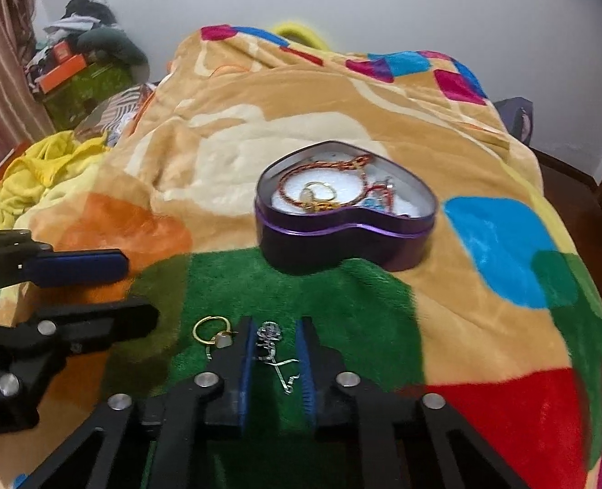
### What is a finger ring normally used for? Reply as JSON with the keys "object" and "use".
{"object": "finger ring", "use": "worn on a finger as jewellery"}

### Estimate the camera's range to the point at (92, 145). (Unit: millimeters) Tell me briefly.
Maybe 451 mm.

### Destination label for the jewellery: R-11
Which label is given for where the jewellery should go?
The jewellery should go to R-11.

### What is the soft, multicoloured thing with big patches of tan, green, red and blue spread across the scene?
A blanket

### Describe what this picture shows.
A black gripper reaches over a colourful blanket towards a ring and a silvery chain, with an open heart-shaped tin of jewellery just beyond them.

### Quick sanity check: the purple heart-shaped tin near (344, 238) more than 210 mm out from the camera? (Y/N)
N

